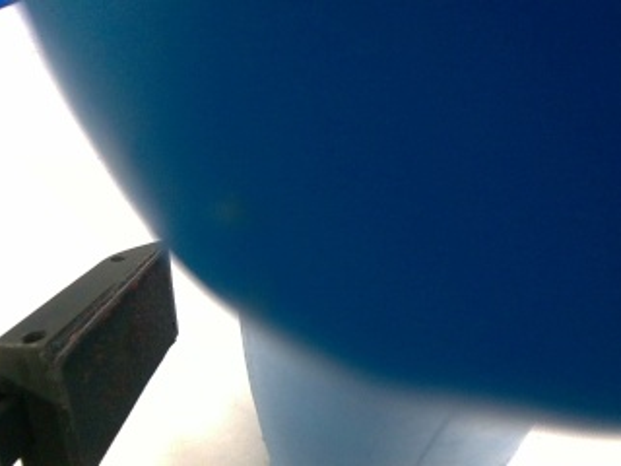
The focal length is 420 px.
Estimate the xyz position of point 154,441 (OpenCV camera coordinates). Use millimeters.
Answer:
(-51, 69, 142)

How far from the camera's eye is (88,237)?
19.7 centimetres

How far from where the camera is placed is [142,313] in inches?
3.27

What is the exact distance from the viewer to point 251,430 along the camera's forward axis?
14.2 centimetres

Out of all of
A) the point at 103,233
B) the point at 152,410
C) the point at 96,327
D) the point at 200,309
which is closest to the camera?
the point at 96,327

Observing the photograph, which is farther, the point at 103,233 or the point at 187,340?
the point at 103,233

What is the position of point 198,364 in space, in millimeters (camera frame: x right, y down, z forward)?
(-41, 48, 157)

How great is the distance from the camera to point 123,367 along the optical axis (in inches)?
3.04

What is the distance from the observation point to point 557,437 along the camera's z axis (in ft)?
0.446

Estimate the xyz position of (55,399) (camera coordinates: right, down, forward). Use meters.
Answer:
(-0.037, 0.024, 0.063)

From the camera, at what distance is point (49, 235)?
0.652 ft

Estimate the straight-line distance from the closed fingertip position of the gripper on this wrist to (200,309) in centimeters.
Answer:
8.7

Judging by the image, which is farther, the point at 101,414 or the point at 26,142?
the point at 26,142

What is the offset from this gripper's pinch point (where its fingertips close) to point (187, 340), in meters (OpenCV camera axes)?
(-0.061, 0.035, 0.052)

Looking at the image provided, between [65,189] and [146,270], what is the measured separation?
0.164 meters

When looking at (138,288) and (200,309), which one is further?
(200,309)

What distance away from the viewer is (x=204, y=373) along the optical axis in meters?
0.155

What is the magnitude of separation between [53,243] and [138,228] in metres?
0.038

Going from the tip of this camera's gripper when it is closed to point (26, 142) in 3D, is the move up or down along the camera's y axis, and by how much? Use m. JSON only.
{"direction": "up", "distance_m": 0.057}

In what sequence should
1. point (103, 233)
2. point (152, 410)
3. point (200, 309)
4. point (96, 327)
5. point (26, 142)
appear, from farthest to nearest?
point (26, 142) > point (103, 233) > point (200, 309) > point (152, 410) > point (96, 327)

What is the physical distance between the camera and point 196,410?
0.147 metres

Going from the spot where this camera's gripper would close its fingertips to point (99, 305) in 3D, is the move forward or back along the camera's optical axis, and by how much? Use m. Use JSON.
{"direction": "back", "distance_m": 0.039}

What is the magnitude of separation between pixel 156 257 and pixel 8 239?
151 mm

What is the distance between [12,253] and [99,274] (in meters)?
0.145

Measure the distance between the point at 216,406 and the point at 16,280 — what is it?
0.351 feet

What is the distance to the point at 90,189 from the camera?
217 mm
